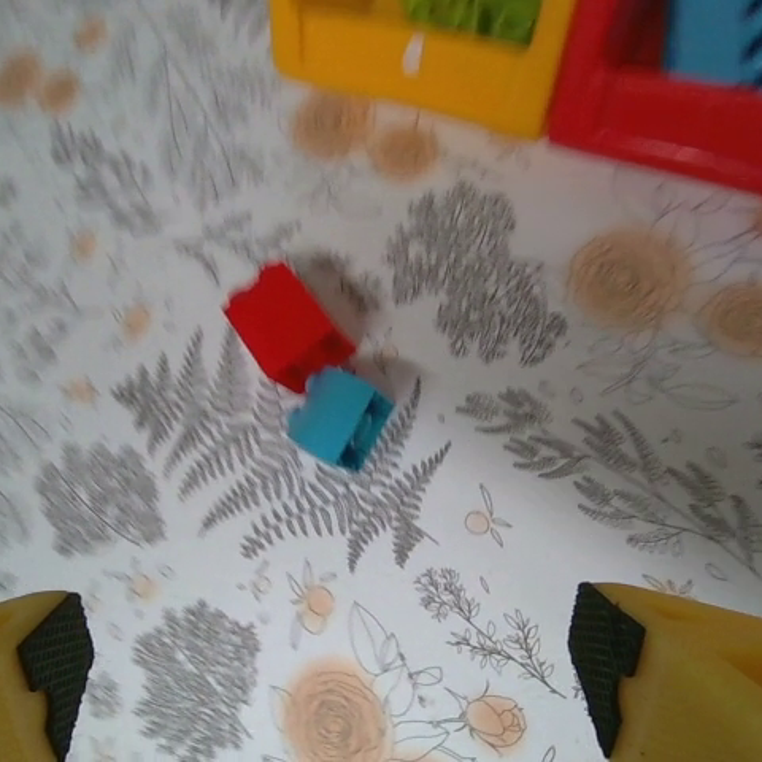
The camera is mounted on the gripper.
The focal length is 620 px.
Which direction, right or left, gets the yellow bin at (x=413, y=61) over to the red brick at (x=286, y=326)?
left
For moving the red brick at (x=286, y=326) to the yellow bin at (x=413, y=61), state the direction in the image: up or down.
up
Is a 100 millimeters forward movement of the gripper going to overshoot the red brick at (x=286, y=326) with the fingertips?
no
